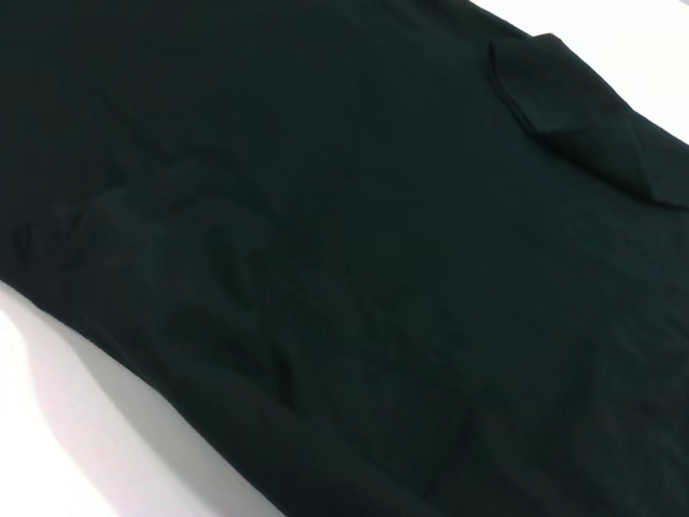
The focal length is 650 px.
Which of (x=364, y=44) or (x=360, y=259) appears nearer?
(x=360, y=259)

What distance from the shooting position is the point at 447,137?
0.419 metres

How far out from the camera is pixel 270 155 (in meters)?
0.356

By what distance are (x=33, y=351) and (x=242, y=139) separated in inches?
6.71

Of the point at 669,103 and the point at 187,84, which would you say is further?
the point at 669,103

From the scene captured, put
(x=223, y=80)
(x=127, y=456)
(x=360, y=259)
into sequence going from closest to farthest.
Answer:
(x=127, y=456)
(x=360, y=259)
(x=223, y=80)

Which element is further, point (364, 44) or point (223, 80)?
point (364, 44)

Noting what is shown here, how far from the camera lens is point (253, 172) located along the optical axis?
13.44 inches

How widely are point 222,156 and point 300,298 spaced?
0.098m

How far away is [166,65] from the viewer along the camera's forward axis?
0.386 metres

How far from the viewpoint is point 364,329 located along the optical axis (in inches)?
11.37

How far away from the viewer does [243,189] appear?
330 mm

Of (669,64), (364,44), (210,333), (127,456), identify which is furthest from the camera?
(669,64)

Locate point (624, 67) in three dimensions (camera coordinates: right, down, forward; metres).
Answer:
(0.254, -0.172, 0.584)

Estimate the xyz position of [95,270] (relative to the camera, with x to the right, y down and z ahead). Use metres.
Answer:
(-0.091, 0.003, 0.249)

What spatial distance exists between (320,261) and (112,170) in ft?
0.348

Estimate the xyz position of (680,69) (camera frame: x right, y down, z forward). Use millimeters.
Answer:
(323, -181, 621)

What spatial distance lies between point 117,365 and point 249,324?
52 millimetres

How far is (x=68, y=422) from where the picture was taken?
21.3cm

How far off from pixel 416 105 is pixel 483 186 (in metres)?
0.080

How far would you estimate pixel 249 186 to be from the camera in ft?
1.091

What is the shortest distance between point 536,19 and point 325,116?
0.321 m

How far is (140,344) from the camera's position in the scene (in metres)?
0.236
